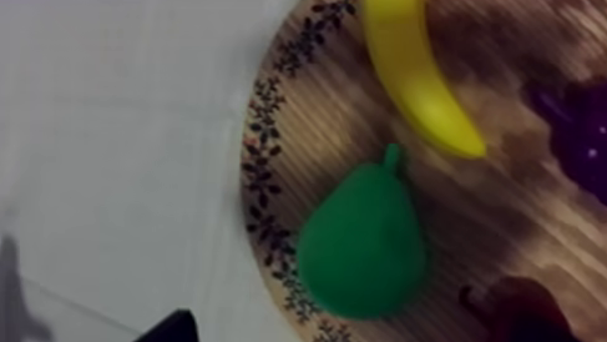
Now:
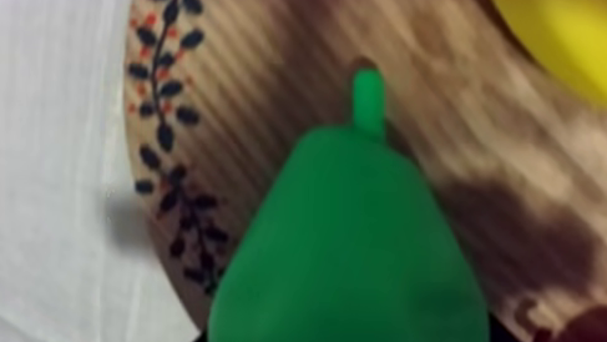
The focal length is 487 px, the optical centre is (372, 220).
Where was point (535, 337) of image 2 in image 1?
[470, 300]
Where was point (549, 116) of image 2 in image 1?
[451, 171]
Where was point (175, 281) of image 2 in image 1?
[266, 280]
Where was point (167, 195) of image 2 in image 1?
[264, 231]
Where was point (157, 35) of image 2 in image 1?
[256, 149]
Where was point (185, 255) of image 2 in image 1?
[272, 264]
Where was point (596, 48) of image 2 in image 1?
[450, 130]
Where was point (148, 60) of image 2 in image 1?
[252, 162]
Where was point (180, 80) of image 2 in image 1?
[269, 172]
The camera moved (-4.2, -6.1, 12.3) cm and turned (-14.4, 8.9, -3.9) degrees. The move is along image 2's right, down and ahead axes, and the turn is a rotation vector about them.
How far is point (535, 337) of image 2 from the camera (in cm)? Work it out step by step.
In image 1: (470, 300)
Lens distortion: too large to triangulate
Depth: about 15.3 cm
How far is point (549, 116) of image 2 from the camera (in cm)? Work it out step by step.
In image 1: (451, 171)
Lens distortion: too large to triangulate
Depth: about 12.7 cm
